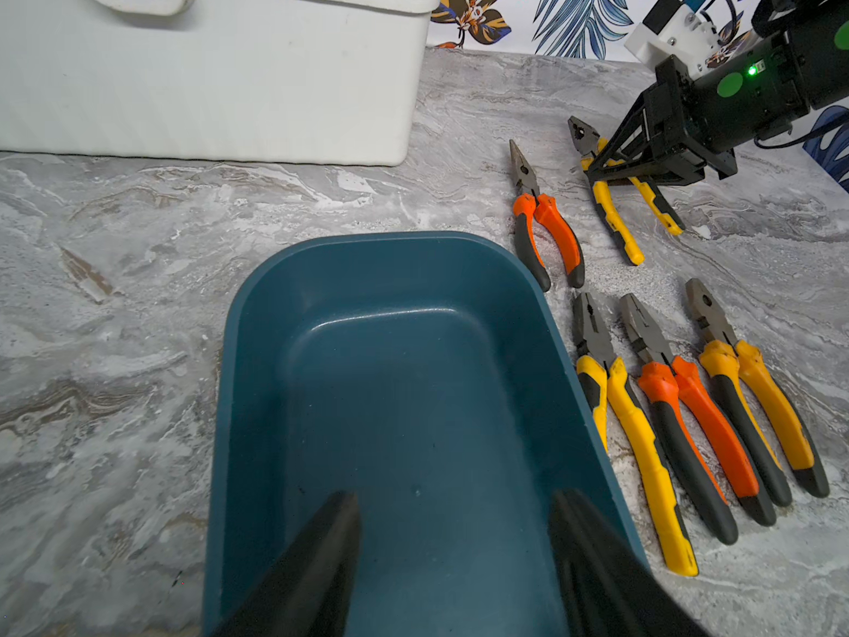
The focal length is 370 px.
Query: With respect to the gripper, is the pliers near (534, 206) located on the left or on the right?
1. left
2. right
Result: 2
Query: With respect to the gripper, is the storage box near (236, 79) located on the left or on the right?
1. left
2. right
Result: 1
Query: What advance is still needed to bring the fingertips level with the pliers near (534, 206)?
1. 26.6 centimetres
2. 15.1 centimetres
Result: 1
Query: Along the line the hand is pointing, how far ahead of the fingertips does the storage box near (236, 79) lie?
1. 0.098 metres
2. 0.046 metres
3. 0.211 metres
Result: 3
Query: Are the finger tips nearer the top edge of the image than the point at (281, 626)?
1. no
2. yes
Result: 2
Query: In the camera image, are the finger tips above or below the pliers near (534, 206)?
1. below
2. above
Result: 1
